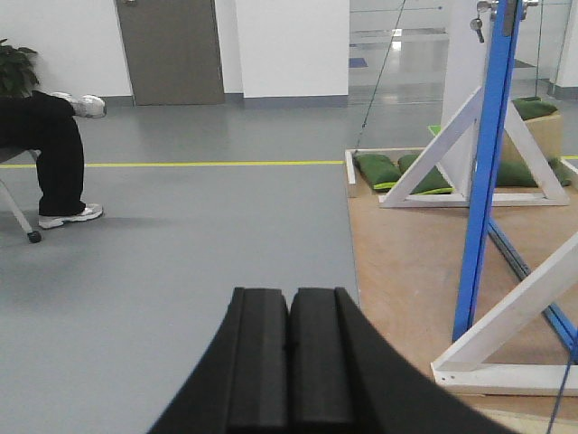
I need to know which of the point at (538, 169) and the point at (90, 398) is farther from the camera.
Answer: the point at (538, 169)
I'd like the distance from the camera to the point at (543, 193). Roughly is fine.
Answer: 215 centimetres
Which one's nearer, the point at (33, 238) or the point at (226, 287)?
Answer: the point at (226, 287)
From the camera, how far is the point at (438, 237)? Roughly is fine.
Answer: 189 centimetres
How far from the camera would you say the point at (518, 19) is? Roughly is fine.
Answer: 84 centimetres
